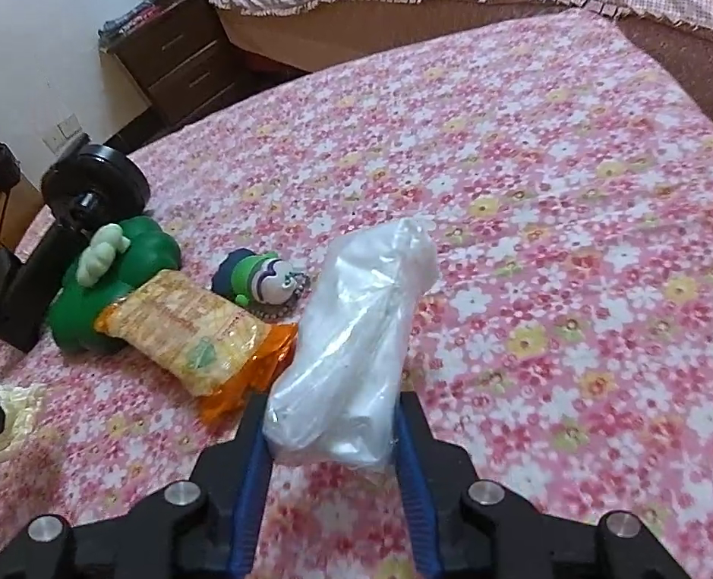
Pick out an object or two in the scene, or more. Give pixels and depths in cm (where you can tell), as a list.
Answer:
- small toy keychain [260,278]: 19.3 cm
- clear plastic bag [367,323]
- orange snack packet [192,331]: 17.9 cm

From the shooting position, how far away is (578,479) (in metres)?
0.117

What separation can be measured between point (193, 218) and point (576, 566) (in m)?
0.268

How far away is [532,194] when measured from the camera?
7.38 inches

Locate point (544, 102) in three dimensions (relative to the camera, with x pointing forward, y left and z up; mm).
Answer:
(222, -102, 100)

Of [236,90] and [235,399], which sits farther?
[236,90]

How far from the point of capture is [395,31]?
85.4 centimetres

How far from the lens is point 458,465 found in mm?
88

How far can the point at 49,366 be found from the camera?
24.3 cm

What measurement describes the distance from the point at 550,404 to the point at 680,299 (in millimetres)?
61

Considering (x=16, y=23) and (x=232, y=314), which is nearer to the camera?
(x=232, y=314)

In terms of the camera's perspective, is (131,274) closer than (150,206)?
Yes

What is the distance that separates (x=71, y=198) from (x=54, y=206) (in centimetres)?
3.6

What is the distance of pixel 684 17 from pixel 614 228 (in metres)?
0.495

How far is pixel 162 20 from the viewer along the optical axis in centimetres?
139.7

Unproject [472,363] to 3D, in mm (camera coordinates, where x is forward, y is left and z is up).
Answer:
(153, -39, -25)

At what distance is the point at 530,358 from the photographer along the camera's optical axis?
14.6 cm

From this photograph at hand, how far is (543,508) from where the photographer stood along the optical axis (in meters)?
0.117
